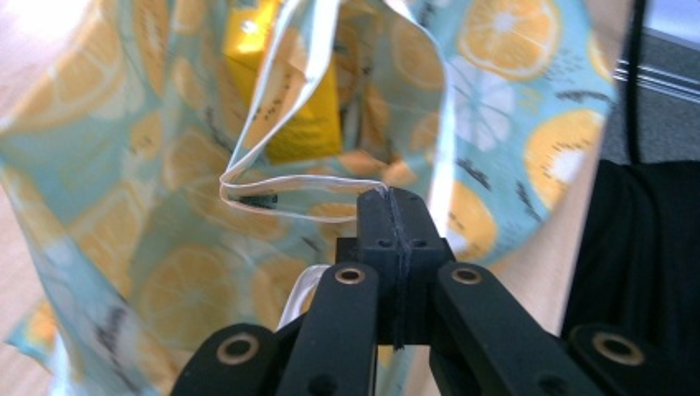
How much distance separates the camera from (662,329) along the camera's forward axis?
22.9 cm

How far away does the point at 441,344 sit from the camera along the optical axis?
0.074 m

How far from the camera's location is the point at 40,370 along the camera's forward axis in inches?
7.25

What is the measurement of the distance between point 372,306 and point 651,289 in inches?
10.79

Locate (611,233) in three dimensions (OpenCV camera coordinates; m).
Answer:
(0.191, 0.026, 0.259)

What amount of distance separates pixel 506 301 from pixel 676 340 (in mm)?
252

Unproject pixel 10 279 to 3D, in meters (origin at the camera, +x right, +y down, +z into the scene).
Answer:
(-0.196, 0.047, 0.205)

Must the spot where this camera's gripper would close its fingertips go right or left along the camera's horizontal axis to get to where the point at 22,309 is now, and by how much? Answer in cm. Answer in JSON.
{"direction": "left", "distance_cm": 19.2}

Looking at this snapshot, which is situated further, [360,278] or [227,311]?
[227,311]

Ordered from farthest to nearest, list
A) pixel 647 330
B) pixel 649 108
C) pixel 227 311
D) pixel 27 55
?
pixel 649 108 > pixel 27 55 > pixel 647 330 > pixel 227 311

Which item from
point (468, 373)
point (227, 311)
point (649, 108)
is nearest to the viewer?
point (468, 373)

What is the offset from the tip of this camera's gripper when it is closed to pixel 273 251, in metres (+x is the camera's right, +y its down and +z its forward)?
(-0.052, 0.022, 0.082)

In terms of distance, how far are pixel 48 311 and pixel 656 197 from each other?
0.412 meters

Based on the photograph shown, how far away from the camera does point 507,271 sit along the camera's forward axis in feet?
0.648

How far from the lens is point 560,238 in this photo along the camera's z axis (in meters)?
0.204

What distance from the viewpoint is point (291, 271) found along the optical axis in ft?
0.639

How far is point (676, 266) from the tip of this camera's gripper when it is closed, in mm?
253

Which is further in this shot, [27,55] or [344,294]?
[27,55]

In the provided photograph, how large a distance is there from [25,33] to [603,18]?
0.466 m

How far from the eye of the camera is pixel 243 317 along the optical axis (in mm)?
187

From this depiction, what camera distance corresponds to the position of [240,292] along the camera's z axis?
7.50 inches

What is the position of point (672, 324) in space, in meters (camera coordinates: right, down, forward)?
(0.208, 0.081, 0.230)

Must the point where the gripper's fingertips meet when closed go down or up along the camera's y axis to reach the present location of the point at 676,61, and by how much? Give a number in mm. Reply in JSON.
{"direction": "up", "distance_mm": 372}

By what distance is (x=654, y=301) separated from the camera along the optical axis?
240 mm

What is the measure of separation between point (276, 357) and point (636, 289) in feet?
0.915

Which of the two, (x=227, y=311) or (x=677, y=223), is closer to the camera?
(x=227, y=311)

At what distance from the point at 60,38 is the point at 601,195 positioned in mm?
451
